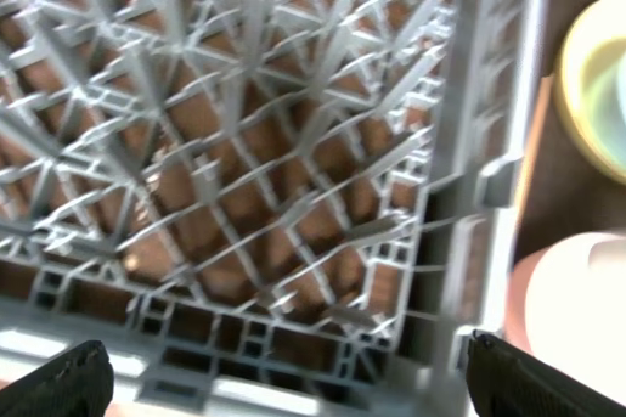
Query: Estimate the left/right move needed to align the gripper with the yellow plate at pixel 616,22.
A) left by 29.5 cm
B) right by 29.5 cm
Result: B)
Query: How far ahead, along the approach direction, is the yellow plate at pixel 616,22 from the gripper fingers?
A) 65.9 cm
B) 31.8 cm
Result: B)
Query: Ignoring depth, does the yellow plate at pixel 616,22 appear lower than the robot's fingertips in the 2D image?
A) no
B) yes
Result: A)
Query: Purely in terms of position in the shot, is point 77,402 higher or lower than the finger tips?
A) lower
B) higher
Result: A)
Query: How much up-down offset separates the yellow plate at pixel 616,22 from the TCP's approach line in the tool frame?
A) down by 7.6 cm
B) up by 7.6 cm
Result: B)
